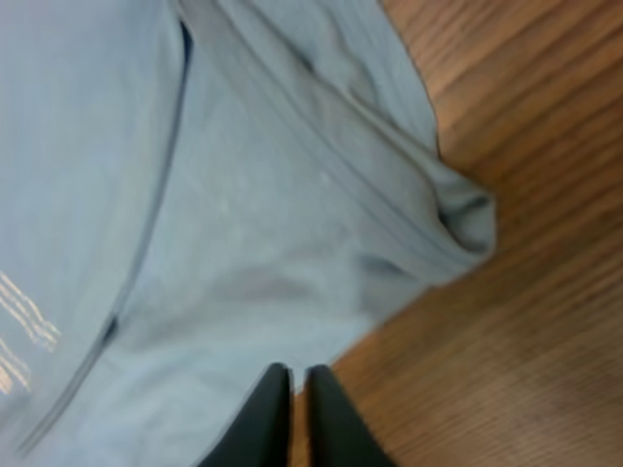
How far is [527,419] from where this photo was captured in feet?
0.553

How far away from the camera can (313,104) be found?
0.166 m

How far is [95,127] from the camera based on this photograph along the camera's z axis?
0.203 metres

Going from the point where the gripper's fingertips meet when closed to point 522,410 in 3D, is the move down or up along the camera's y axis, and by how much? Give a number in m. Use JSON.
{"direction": "down", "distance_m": 0.036}

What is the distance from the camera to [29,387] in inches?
10.57

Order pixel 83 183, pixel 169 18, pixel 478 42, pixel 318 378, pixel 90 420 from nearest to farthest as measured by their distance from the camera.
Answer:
pixel 318 378
pixel 478 42
pixel 169 18
pixel 83 183
pixel 90 420

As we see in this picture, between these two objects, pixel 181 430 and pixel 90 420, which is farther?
pixel 90 420

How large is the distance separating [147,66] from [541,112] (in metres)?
0.161

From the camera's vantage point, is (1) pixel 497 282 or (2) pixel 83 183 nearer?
(1) pixel 497 282

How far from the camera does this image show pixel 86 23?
191mm

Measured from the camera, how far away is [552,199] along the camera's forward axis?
14.8 cm

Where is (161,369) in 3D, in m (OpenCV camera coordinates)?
(-0.081, 0.073, 0.224)

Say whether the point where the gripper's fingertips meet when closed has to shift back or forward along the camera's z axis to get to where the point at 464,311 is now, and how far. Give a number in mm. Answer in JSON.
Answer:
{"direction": "forward", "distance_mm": 72}

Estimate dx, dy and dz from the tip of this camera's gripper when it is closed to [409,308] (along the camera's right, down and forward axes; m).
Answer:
(0.043, -0.004, 0.079)

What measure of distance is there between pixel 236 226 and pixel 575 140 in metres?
0.134

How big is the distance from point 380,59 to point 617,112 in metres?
0.079

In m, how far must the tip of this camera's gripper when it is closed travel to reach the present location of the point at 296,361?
0.104

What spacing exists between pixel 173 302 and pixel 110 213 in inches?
2.20

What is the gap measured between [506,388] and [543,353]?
2.0 cm

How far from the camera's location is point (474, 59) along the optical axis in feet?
0.478

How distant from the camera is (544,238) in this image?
5.98 inches

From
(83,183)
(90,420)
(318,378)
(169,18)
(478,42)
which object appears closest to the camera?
(318,378)

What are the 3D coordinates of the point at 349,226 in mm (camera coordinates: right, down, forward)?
(15, -3, 173)

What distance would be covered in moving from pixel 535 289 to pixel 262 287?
110mm

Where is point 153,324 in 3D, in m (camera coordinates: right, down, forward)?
(-0.083, 0.048, 0.219)

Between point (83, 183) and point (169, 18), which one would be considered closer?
point (169, 18)

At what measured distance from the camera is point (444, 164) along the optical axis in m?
0.157
